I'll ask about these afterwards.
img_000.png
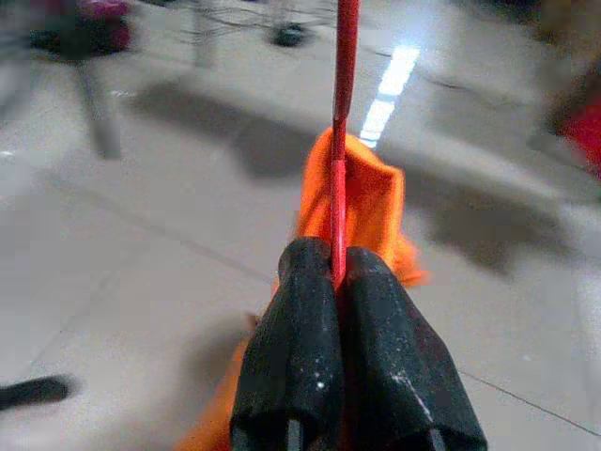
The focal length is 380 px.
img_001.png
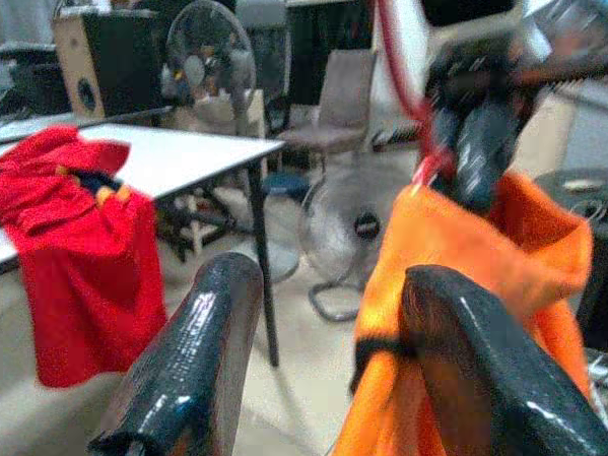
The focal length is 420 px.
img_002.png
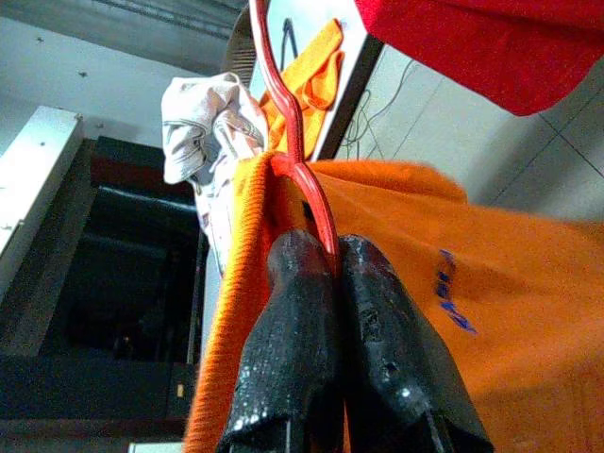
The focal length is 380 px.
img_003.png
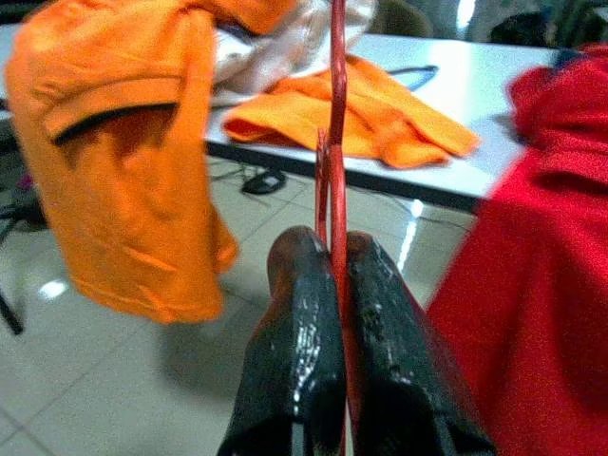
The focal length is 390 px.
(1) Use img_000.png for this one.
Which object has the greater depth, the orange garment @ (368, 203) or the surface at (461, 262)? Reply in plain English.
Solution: Measured from the camera, the farther of the orange garment @ (368, 203) and the surface at (461, 262) is the surface at (461, 262).
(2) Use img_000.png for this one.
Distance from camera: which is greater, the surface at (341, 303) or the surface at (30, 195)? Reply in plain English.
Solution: Given the surface at (341, 303) and the surface at (30, 195), the farther one from the lens is the surface at (30, 195).
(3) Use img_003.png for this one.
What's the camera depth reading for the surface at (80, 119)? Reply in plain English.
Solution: The surface at (80, 119) lies at roughly 32.4 cm from the camera.
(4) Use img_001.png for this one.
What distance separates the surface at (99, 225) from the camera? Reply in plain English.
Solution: From where the picture was taken, the surface at (99, 225) is about 61.6 cm away.
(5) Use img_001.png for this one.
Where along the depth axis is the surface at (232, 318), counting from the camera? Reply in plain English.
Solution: The surface at (232, 318) lies at roughly 7.3 cm from the camera.
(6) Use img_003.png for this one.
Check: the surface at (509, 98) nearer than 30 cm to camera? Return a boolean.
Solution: false
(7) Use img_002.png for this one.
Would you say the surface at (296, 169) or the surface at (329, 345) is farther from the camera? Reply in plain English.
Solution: Depth comparison of the surface at (296, 169) and the surface at (329, 345): the farther is the surface at (296, 169).
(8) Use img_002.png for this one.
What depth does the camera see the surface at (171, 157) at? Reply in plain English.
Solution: The z-distance from the camera to the surface at (171, 157) is 63.2 cm.
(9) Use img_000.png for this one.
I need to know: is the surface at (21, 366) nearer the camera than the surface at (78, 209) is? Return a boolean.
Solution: true
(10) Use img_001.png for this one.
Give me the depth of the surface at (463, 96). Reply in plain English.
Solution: Looking through the camera, the surface at (463, 96) is about 18.7 cm away.
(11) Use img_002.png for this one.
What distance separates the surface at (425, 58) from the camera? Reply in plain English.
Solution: The surface at (425, 58) has a depth from the camera of 36.4 cm.
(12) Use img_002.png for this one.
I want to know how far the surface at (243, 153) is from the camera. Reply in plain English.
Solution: Relative to the camera, the surface at (243, 153) sits at a depth of 58.4 cm.
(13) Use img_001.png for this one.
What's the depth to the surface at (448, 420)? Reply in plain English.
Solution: The surface at (448, 420) sits 7.7 cm from the camera.
